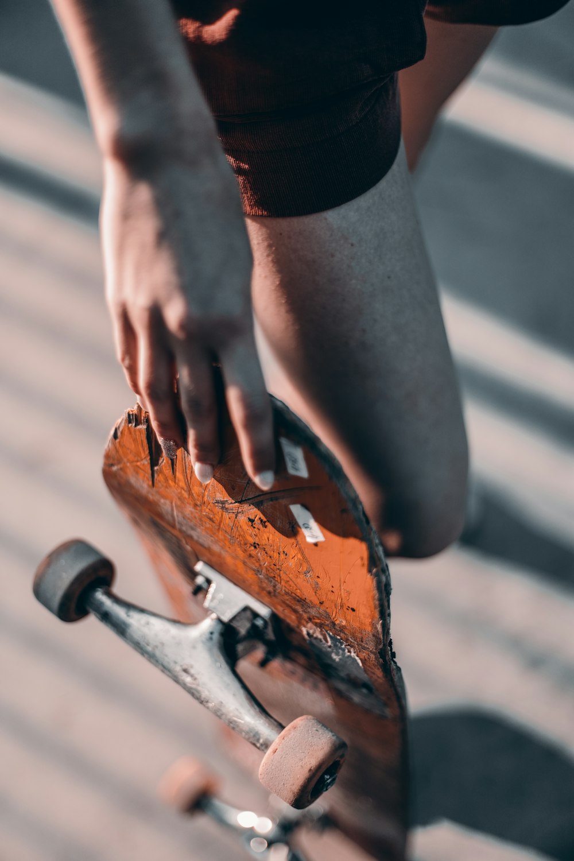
Does the camera see the spot at pixel <368, 572> at a greater distance than the spot at pixel <412, 359>? Answer yes or no.
Answer: no
Roughly how far is the skateboard truck at <201, 661> from the skateboard wheel at <302, 762> in the actual scene, in metres? A rough figure will do.
Answer: 0.09
I want to know how far the skateboard truck at <201, 661> is from the camera. (Unit: metres) A rough figure will do.
Answer: 0.61
